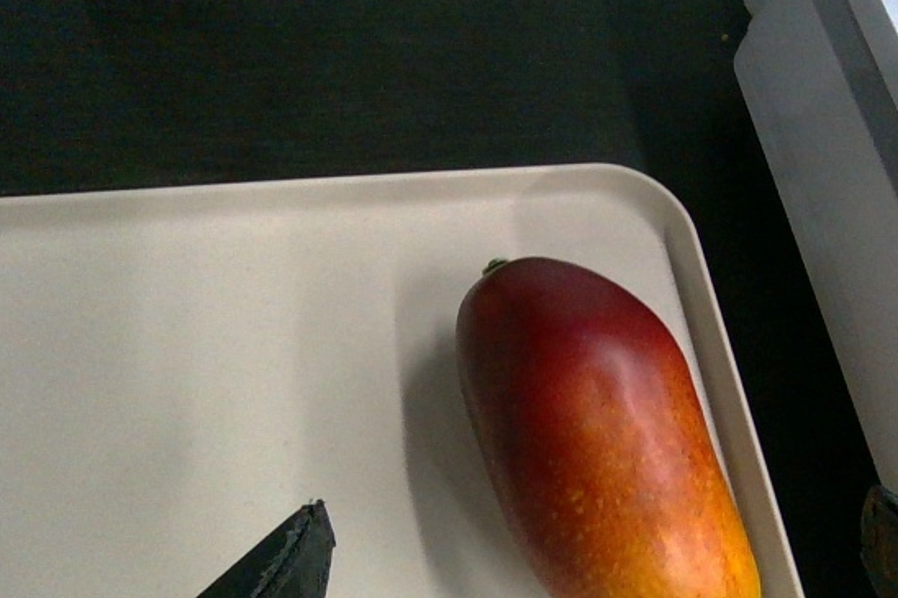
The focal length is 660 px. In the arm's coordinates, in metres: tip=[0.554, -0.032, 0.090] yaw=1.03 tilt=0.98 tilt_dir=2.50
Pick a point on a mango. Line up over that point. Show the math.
Mango: pixel (603, 453)
Where the gripper would land: (541, 569)
Gap right in the picture: about 0.013 m
Gap up in the picture: about 0.023 m
Picture right, in the arm's axes = (cos(yaw), sin(yaw)) = (cos(1.03), sin(1.03)) = (0.515, 0.857)
Picture up, in the arm's axes = (-sin(yaw), cos(yaw)) = (-0.857, 0.515)
Move = gap right * picture right + gap up * picture up = 0.013 * (0.515, 0.857) + 0.023 * (-0.857, 0.515) = (-0.013, 0.023) m
Target = tip + move = (0.554, -0.032) + (-0.013, 0.023) = (0.541, -0.009) m
Distance to move = sqrt((-0.013)^2 + 0.023^2) = 0.026 m
Lined up already (within 0.02 m)? 0.026 >= 0.02, so no
